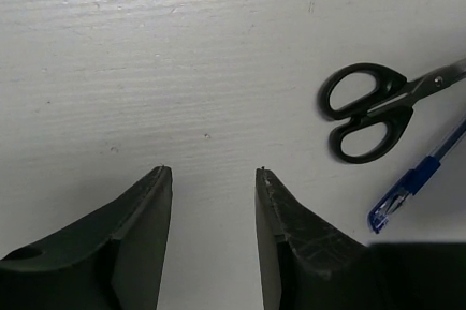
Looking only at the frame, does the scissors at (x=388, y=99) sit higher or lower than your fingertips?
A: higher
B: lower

A

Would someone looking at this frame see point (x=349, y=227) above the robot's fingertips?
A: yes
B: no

B

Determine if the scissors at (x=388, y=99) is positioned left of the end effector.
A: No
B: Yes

A

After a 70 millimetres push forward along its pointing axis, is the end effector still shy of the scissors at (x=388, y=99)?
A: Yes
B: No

A

